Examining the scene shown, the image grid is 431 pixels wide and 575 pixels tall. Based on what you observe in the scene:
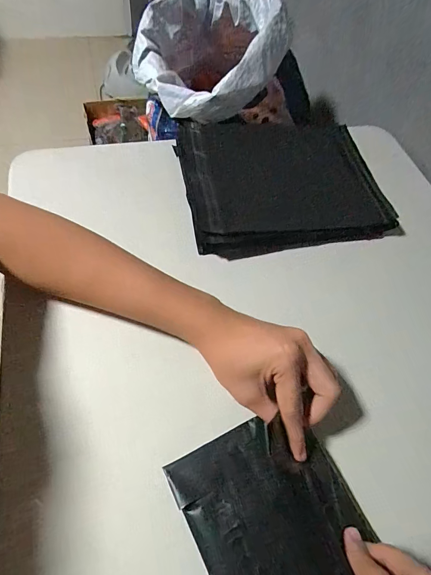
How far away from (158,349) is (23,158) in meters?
0.340

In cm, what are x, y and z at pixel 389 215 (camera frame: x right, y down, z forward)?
(22.0, -9.1, 41.8)

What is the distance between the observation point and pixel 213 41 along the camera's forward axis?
644mm

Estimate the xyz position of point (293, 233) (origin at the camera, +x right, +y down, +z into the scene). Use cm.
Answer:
(9.5, -6.6, 40.4)

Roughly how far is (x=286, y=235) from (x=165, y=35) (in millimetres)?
420

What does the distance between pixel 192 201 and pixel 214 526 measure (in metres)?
0.340

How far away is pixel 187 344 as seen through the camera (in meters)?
0.324

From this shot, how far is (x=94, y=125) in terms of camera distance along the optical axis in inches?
36.27

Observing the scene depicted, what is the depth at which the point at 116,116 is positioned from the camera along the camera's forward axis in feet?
2.973

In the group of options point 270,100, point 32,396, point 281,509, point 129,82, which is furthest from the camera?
point 129,82

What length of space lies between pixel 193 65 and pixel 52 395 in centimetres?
69.7

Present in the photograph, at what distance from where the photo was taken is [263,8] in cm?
57.1

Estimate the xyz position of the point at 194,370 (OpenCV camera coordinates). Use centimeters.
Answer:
(-2.1, 8.1, 31.5)

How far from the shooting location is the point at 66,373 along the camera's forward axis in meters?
0.300

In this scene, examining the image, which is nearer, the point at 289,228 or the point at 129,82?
the point at 289,228

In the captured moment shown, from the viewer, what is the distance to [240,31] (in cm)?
61.8

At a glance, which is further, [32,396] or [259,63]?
[259,63]

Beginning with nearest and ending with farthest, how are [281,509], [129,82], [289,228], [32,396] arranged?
[281,509]
[32,396]
[289,228]
[129,82]

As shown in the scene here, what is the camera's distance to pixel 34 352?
0.997 feet

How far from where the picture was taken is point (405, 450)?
45.8 cm

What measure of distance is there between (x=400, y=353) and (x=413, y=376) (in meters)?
0.038

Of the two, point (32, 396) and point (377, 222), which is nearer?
point (32, 396)

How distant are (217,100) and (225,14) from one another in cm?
25.2
